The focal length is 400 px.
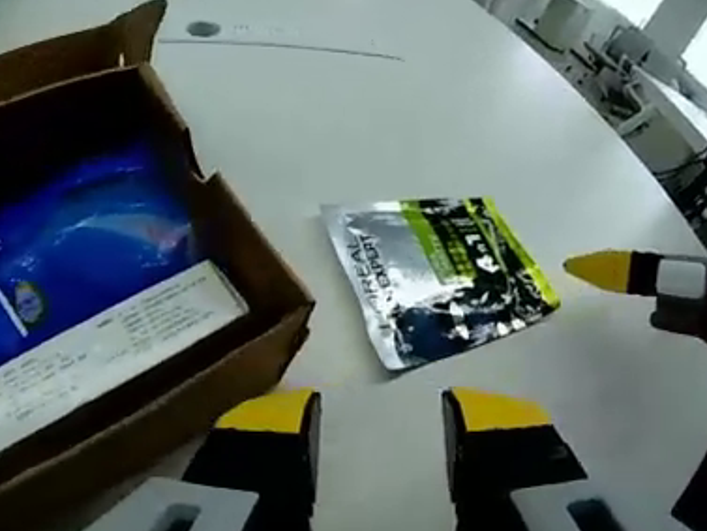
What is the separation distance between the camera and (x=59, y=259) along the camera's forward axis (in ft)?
0.413

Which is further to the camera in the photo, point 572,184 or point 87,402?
point 572,184

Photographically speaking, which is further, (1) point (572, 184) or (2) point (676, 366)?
(1) point (572, 184)

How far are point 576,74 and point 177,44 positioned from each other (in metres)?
4.503

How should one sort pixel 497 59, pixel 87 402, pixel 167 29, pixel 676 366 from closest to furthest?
pixel 87 402 < pixel 676 366 < pixel 167 29 < pixel 497 59

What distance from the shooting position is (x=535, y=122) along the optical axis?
46.5 centimetres

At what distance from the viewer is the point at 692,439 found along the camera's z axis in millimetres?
238

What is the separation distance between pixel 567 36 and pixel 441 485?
16.756 feet

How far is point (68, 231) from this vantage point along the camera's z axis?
13.2 centimetres

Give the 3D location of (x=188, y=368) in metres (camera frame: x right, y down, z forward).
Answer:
(-0.059, 0.038, 0.130)

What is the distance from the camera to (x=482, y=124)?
409 millimetres

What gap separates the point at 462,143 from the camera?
0.369m

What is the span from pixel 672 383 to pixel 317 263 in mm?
338

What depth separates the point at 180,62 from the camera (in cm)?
31.1

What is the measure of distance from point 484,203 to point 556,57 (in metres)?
4.522

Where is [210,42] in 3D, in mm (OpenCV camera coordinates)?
(-153, -224, 344)

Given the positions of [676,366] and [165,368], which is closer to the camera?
[165,368]

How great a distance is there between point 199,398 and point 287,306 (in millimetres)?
45

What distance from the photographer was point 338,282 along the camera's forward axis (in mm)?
238

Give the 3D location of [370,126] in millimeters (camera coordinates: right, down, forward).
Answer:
(14, -122, 336)

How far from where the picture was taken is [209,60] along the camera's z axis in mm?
326

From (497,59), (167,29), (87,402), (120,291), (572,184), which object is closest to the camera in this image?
(87,402)

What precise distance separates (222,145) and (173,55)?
0.474 ft
